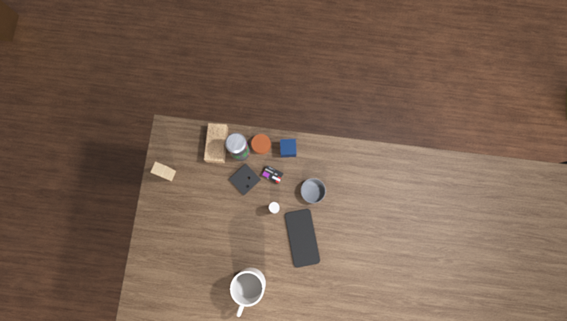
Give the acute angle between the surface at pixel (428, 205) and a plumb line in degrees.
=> 90 degrees.
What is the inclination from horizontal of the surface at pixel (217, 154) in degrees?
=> 0 degrees.
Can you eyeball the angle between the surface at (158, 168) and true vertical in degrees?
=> 90 degrees.
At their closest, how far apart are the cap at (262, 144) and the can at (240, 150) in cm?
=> 0.9 centimetres.
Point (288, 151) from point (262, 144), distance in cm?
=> 7.9 centimetres.
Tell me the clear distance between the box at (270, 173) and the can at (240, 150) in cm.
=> 6.0 centimetres.
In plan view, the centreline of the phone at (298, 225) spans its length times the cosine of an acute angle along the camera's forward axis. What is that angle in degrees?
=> 12 degrees.
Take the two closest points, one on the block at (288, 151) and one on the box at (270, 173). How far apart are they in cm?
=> 3.9 centimetres.
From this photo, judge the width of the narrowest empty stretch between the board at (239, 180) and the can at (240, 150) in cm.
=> 1.0 centimetres.
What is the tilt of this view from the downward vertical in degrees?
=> 10 degrees.
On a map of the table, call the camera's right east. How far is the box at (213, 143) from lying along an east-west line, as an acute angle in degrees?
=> 85 degrees.
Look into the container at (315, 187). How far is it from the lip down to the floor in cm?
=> 2.9 centimetres.
